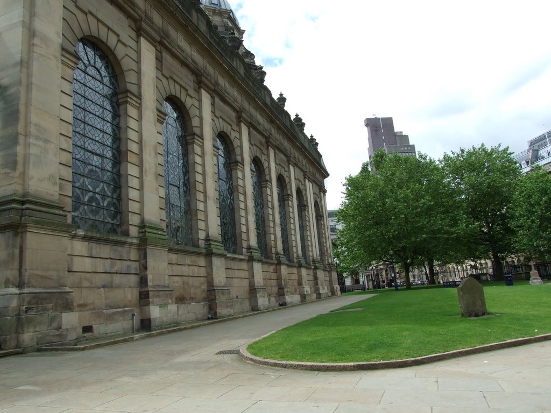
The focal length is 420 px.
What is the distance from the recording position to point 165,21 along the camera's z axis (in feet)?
61.1

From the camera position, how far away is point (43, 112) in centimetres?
1149

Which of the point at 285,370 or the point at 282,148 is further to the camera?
the point at 282,148

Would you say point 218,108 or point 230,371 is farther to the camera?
point 218,108

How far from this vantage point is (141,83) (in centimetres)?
1633

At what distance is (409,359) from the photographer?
691 centimetres

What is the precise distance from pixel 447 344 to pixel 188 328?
1016 cm

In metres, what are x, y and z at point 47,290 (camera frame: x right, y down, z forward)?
(-5.78, 2.13, 10.51)

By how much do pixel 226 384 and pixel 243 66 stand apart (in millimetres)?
22586

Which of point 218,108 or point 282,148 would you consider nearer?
point 218,108

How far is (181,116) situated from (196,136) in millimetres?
1256

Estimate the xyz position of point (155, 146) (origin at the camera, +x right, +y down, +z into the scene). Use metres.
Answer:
(-4.78, -2.41, 16.50)

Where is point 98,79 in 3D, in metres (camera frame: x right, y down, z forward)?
(-6.39, -4.60, 15.02)

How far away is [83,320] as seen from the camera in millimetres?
11984

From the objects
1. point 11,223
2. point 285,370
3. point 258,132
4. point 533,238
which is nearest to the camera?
point 285,370

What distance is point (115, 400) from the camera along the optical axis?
5.58 m

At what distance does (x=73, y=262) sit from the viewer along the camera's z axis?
39.1 ft

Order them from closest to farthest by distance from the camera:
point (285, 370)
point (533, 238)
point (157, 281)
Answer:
point (285, 370) < point (157, 281) < point (533, 238)

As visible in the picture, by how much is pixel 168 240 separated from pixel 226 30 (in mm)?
19864

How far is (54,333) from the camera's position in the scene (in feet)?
34.5

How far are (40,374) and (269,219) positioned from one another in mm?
20945

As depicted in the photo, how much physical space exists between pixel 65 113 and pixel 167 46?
7.58 meters

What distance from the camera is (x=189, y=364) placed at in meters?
8.18
